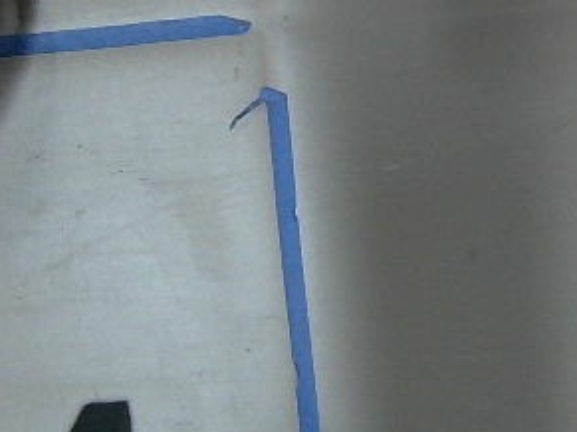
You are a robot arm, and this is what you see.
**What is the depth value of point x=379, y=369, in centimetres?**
~45.7 centimetres.

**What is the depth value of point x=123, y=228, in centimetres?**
~44.5 centimetres.

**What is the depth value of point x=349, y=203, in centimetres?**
~43.5 centimetres.

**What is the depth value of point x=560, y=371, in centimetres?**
~45.1 centimetres.

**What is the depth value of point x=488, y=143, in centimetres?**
~42.4 centimetres.

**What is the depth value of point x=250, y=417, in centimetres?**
~46.7 centimetres.

